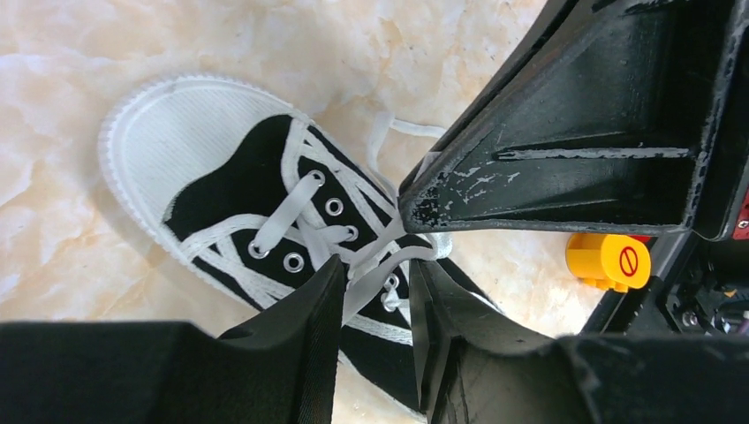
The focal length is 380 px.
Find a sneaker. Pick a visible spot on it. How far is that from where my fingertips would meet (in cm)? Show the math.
Where the fingertips would meet: at (380, 261), depth: about 14.9 cm
Sneaker: at (235, 181), depth: about 16.7 cm
Ahead = object depth - fingertip depth = 16.7 - 14.9 = 1.8 cm
Right of the fingertips: about -6.4 cm
Down from the fingertips: about -3.3 cm
Straight-line distance = sqrt(ahead^2 + right^2 + down^2) = sqrt(1.8^2 + (-6.4)^2 + (-3.3)^2) = 7.4 cm
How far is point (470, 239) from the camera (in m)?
0.272
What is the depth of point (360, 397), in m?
0.227
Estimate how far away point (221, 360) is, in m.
0.039
